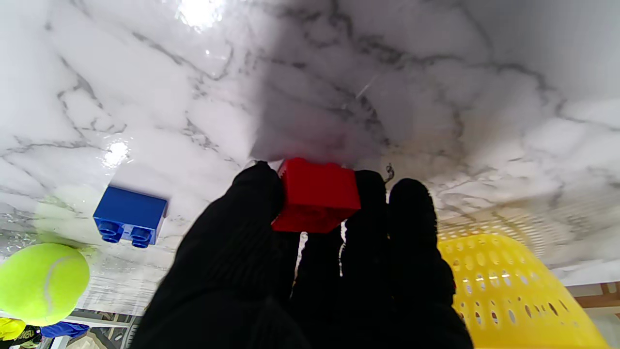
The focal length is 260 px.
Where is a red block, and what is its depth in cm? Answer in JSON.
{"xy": [317, 195], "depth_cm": 10.8}
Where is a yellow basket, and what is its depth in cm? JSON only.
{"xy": [508, 292], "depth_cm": 13.6}
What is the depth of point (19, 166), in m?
0.14
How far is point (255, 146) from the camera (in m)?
0.11
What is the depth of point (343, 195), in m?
0.11
